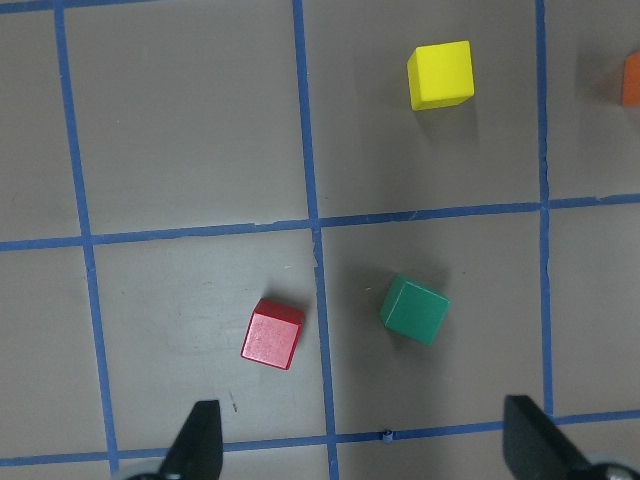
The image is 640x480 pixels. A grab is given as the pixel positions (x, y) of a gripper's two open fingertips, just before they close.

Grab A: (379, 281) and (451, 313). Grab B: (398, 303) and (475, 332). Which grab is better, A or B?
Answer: A

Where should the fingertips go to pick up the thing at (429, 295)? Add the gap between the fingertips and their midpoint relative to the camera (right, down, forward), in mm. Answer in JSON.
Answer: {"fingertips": [[369, 295], [449, 321]], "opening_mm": 86, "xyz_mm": [89, 68, 474]}

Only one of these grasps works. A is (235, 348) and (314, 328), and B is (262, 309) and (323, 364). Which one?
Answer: A

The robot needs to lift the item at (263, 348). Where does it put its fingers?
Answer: [[240, 321], [307, 341]]

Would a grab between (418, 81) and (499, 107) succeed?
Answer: No

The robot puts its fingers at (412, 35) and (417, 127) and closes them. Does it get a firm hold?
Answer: Yes

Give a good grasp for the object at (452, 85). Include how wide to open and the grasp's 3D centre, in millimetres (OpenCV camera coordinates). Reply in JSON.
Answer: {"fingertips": [[396, 63], [475, 97]], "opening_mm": 84, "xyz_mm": [112, -158, 455]}

